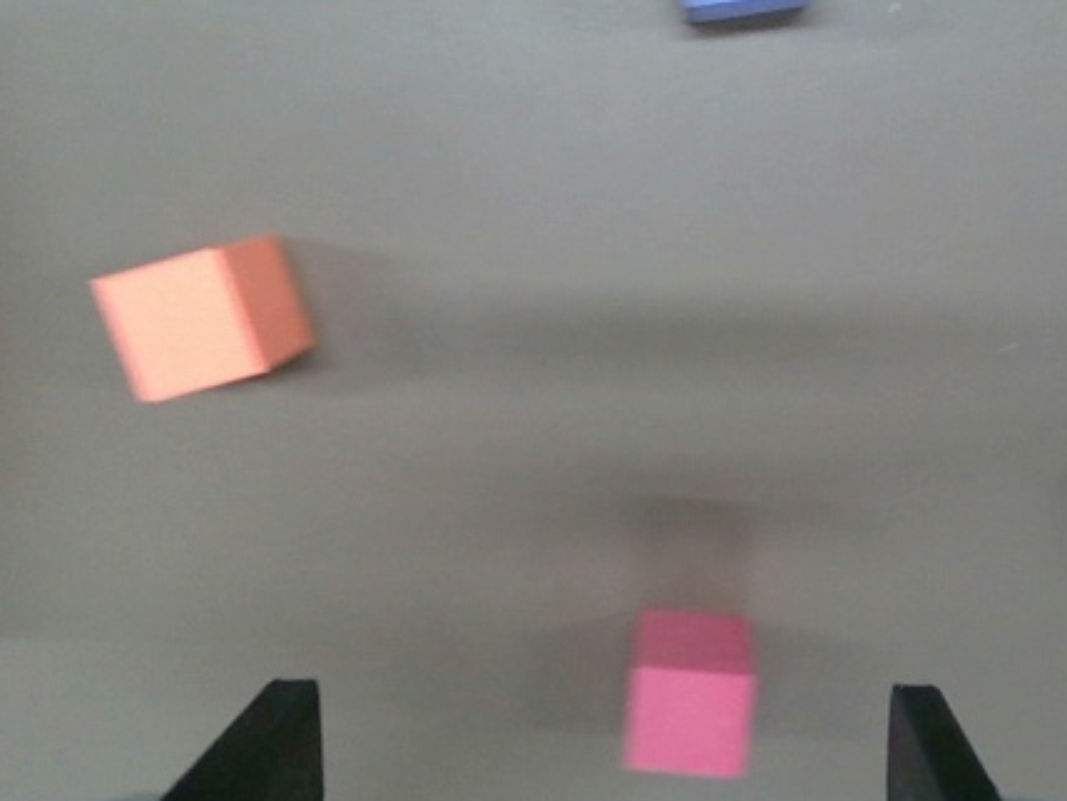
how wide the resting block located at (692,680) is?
~6.3 cm.
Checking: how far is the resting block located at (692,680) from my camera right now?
~47.5 cm.
